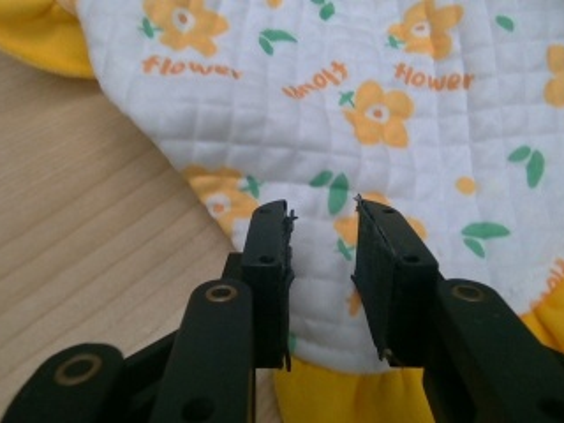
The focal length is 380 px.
Looking through the camera, point (293, 323) is about 10.1cm away.
Measured from the camera, point (226, 159) is 12.1cm away.
The camera sees point (145, 358) at a depth of 6.5cm.
Along the camera's viewing axis, point (9, 351) is 11.3cm out.
The distance from the camera to point (337, 244) is 10.1cm.
From the lens, point (178, 321) is about 11.7cm away.
